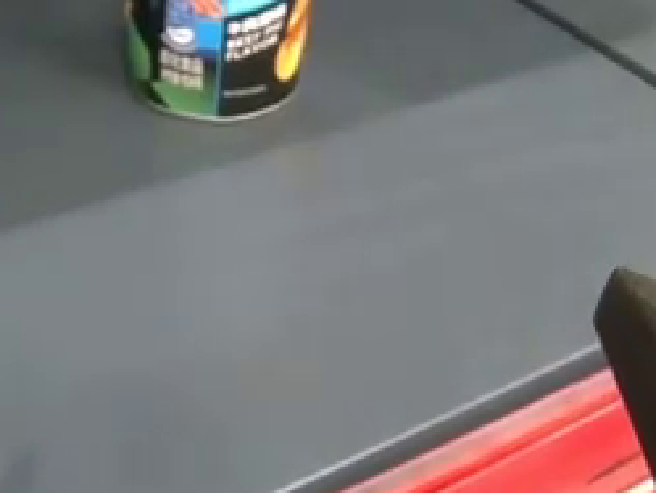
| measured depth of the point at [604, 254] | 11.3 in |
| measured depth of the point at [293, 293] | 9.8 in |
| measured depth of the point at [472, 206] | 11.6 in |
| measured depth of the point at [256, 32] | 12.0 in |
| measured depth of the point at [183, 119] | 12.4 in |
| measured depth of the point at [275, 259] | 10.2 in |
